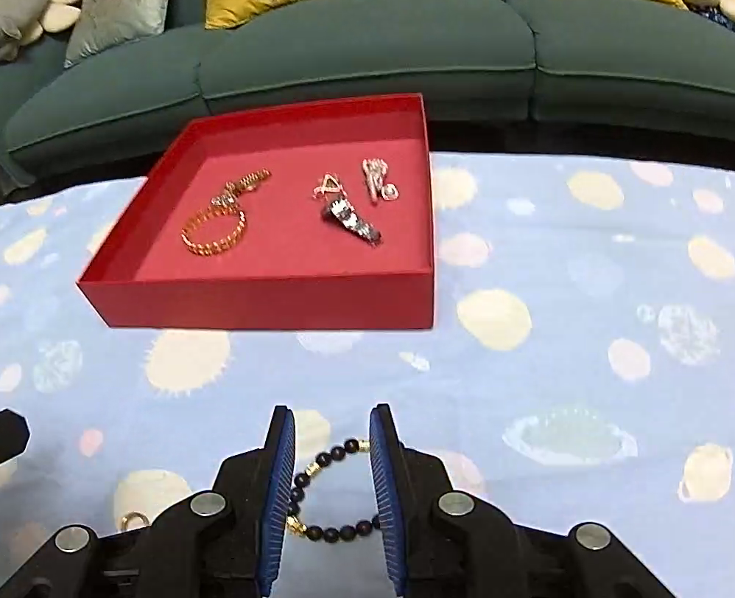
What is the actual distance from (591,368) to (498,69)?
730 millimetres

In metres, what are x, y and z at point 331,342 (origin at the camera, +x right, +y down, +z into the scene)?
(-0.022, 0.026, 0.273)

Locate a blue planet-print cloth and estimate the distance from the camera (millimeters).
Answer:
(659, 411), 211 millimeters

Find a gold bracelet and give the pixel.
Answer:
(214, 233)

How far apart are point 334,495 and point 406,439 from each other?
1.83 inches

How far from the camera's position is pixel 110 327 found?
304 mm

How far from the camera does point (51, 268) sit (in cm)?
36.8

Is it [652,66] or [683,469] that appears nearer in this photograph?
[683,469]

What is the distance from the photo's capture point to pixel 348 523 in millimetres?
197

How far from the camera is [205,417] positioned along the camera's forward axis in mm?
246

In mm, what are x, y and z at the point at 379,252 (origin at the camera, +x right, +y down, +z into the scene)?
(9, -33, 322)

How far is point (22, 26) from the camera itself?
89.1cm

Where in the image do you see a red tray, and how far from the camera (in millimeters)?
(270, 307), 266 millimeters

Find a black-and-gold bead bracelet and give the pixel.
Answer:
(328,496)

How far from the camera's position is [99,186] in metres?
0.461

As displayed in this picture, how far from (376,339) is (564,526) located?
0.151 meters

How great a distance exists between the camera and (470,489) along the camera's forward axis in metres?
0.202

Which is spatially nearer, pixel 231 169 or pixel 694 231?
pixel 694 231

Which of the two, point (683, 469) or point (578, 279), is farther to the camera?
point (578, 279)

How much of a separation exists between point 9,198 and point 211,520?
1.661 meters

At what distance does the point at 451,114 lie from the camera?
0.892 metres
